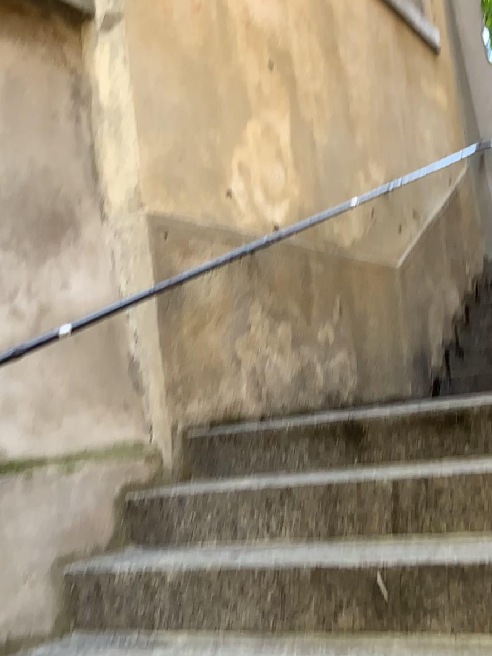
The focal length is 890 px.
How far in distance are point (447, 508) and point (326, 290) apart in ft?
6.39

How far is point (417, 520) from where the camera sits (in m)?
2.23

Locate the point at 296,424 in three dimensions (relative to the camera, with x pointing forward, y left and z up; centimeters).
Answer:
(278, -16, -30)

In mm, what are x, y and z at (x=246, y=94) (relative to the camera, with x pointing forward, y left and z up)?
(3790, -1, 985)

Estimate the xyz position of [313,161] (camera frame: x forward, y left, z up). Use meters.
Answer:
(4.31, -0.32, 0.80)

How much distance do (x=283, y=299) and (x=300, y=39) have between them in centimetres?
150

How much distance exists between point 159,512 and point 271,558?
0.55 meters

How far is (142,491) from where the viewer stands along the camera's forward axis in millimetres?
2610

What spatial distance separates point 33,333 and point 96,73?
1.04 metres

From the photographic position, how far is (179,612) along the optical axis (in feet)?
7.07

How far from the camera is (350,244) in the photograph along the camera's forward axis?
4.42 meters

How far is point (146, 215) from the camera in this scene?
3009mm

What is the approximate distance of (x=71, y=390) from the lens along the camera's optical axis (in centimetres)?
261

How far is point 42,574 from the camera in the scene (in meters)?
2.29

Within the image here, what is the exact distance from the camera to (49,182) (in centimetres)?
285

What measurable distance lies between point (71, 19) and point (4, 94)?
1.73 ft

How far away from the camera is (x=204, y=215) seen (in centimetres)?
331
